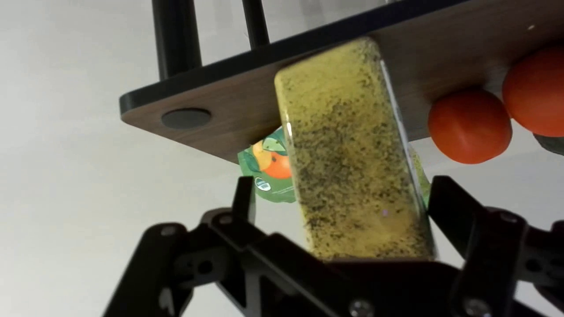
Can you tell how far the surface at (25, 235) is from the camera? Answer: Its depth is about 0.705 m.
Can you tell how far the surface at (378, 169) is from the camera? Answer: Its depth is about 0.151 m.
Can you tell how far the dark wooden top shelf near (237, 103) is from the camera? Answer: Its depth is about 0.213 m.
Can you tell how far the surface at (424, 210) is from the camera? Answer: Its depth is about 0.147 m.
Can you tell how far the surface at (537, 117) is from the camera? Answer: Its depth is about 0.217 m.
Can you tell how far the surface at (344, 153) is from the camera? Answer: Its depth is about 0.157 m.
